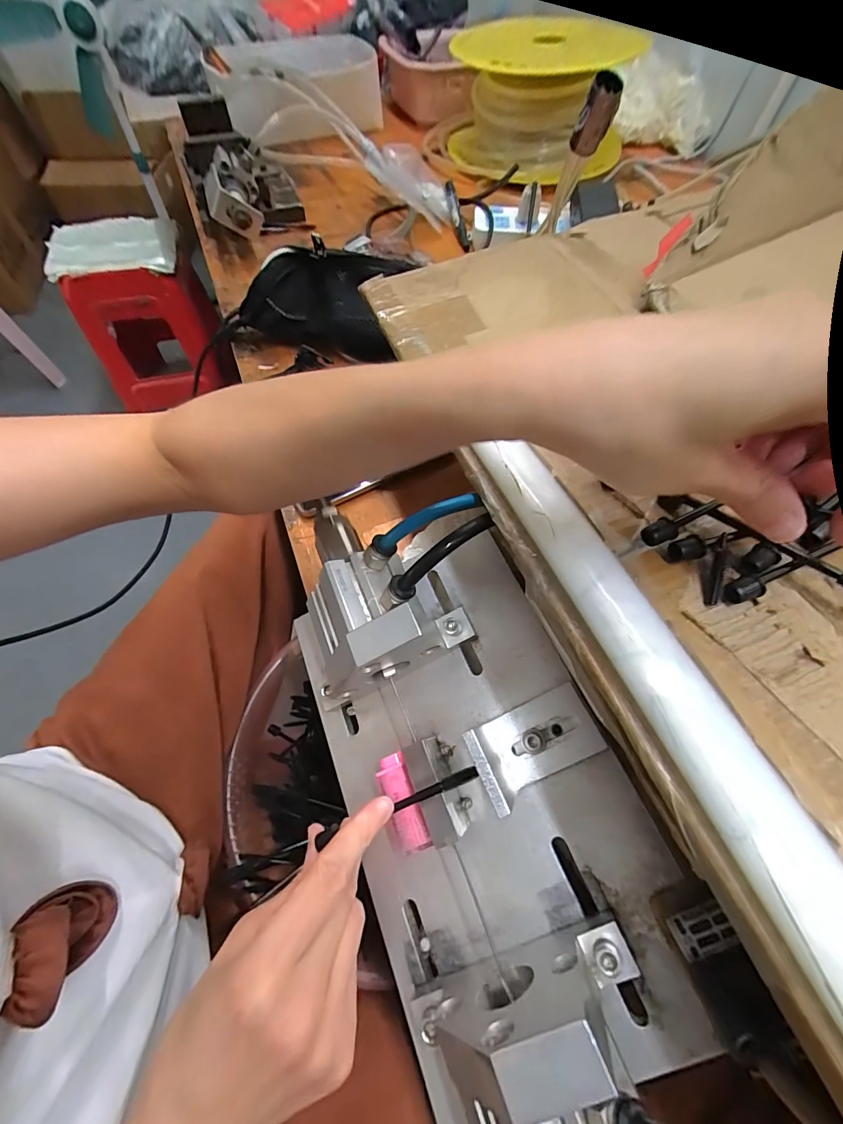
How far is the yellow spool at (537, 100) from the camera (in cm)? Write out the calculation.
Edge pixels: (449, 42), (651, 42)
Real span ~ 32.2 cm
Span in the image = 651 - 449 = 202 px
Focal length ~ 400 px
Depth = focal length * real span / span in the image = 400 * 32.2 / 202 = 63.8 cm
